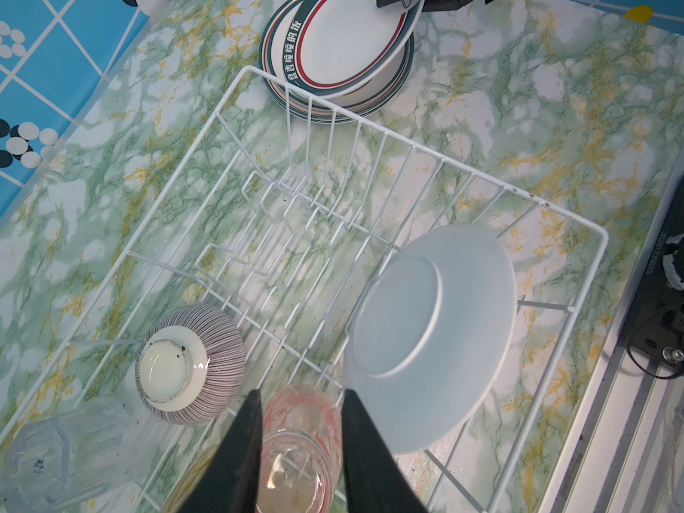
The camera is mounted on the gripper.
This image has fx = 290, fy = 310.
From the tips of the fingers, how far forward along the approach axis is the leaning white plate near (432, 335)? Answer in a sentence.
Ignoring sideways offset, the leaning white plate near (432, 335) is ahead of the fingertips along the gripper's axis by 79 mm.
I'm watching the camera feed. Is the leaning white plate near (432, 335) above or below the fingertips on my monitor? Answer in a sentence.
In the picture, the leaning white plate near (432, 335) is above the fingertips.
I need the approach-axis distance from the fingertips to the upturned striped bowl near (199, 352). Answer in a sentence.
The forward distance from the fingertips along the gripper's pointing direction to the upturned striped bowl near (199, 352) is 136 mm.
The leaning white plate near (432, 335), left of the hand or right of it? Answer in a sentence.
The side of the gripper that the leaning white plate near (432, 335) is on is the right.
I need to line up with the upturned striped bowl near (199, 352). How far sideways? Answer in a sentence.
The off-center distance of the upturned striped bowl near (199, 352) from the gripper centerline is 91 mm left.
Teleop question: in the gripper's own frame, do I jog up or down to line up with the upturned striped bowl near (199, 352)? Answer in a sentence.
In the gripper's own frame, pointing straight at the upturned striped bowl near (199, 352) requires the gripper to move down.
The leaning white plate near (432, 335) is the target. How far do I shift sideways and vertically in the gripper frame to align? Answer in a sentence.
In the tool frame, pointing the fingers straight at the leaning white plate near (432, 335) calls for a shift of 87 mm right and 48 mm down.
